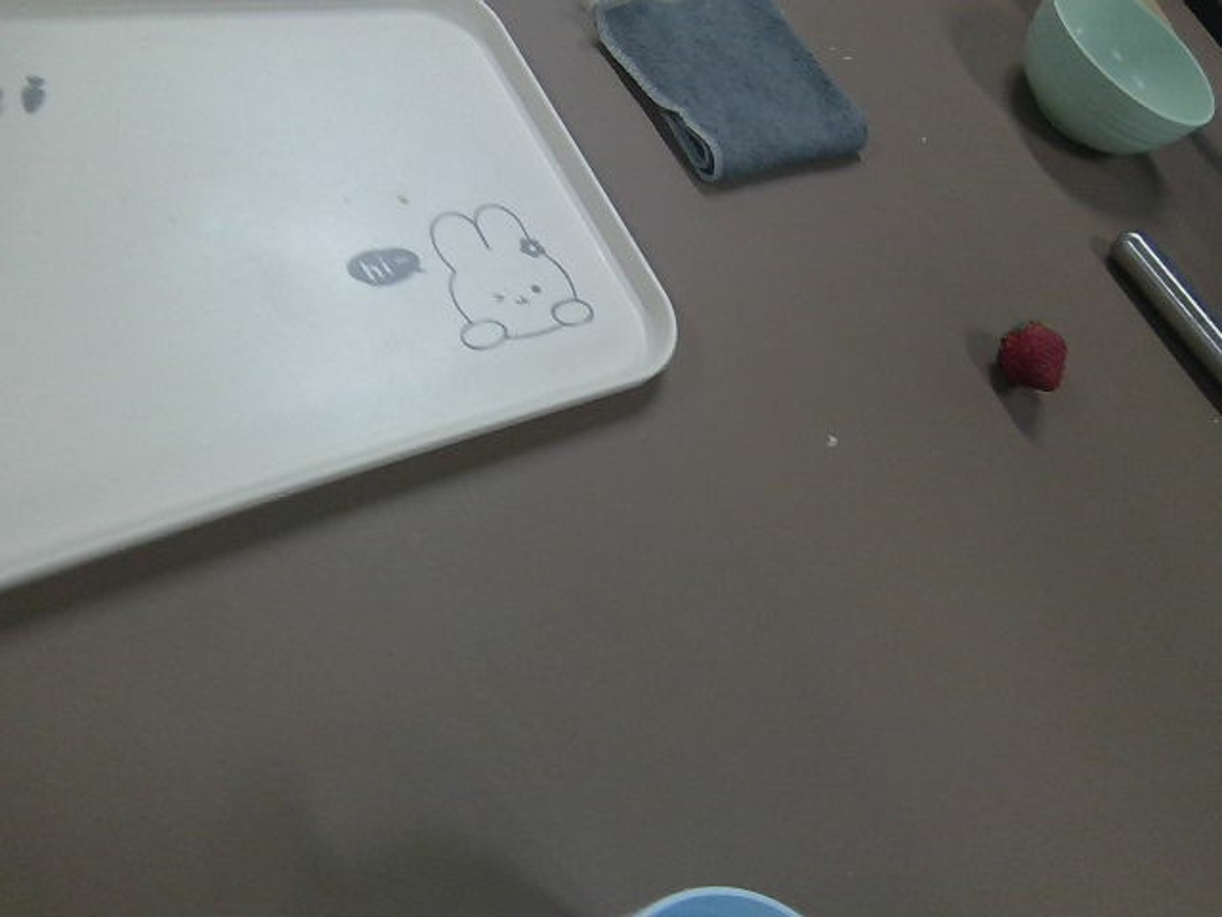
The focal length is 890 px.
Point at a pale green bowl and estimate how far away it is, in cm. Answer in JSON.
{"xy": [1135, 100], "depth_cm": 53.3}
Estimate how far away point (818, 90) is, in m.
0.487
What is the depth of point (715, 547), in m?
0.337
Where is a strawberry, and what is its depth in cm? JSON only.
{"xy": [1033, 348], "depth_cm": 43.0}
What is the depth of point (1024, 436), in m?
0.438
